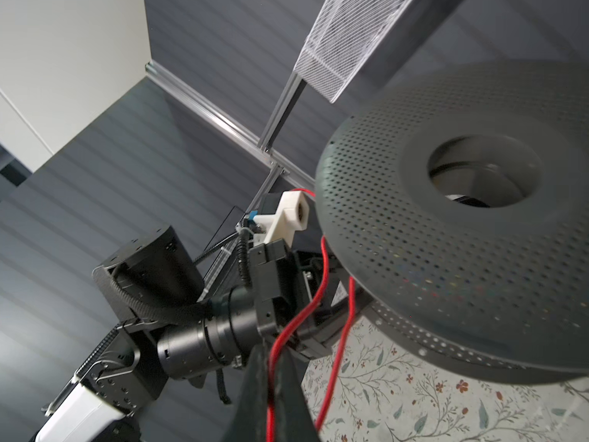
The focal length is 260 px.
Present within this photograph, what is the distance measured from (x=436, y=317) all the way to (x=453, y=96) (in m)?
0.15

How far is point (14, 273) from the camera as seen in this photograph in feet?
1.92

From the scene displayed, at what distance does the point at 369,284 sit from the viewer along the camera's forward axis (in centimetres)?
14.2

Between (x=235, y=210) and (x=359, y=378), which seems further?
(x=235, y=210)

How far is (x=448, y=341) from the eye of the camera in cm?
12.0

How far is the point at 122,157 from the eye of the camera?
757mm

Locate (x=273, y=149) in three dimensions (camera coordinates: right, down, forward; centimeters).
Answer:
(-8.3, -24.8, 94.4)

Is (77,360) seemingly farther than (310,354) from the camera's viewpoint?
Yes

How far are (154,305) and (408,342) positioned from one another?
0.18 m

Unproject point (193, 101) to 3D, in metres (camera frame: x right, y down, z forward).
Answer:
(-0.364, -0.399, 0.882)

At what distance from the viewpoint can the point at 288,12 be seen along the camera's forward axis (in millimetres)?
560

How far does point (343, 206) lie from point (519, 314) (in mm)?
95

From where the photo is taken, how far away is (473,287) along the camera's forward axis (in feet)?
0.42

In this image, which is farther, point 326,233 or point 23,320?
point 23,320

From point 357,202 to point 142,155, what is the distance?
32.54 inches

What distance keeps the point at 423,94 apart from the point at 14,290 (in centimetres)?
90.2

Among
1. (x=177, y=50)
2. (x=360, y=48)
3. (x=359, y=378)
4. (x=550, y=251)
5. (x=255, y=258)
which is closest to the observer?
(x=550, y=251)

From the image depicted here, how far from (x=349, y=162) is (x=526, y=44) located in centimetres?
49.5

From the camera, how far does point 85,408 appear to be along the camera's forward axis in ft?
0.79

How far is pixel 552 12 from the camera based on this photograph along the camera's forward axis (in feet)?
1.38

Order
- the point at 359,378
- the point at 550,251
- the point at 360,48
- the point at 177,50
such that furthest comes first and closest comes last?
the point at 177,50 > the point at 359,378 > the point at 360,48 > the point at 550,251

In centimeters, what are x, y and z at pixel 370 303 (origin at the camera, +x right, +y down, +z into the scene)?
(5.4, 5.6, 19.5)

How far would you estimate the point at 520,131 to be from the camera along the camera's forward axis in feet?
0.54
